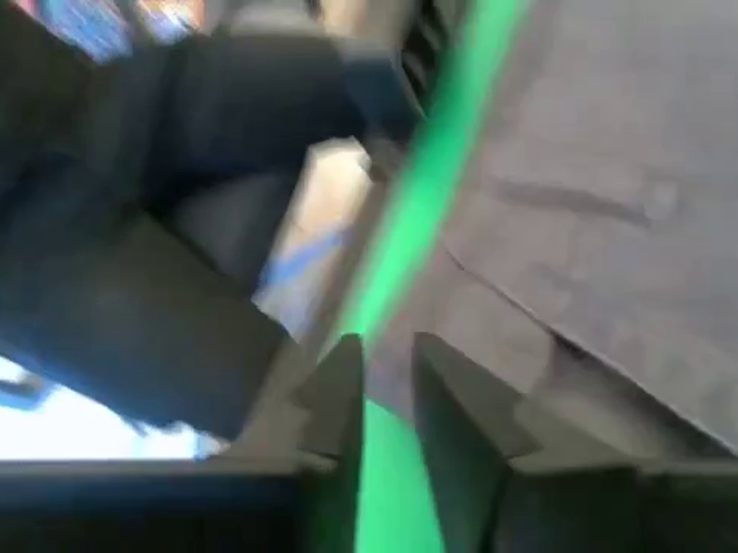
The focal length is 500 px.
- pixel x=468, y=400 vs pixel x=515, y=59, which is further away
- pixel x=515, y=59
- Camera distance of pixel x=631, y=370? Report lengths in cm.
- 15.6 cm
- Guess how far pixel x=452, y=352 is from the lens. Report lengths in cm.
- 9.2 cm
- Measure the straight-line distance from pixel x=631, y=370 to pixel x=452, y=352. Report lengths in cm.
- 9.2 cm
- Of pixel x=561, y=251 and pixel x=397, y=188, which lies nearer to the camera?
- pixel x=561, y=251
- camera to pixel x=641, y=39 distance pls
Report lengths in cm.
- 20.7 cm
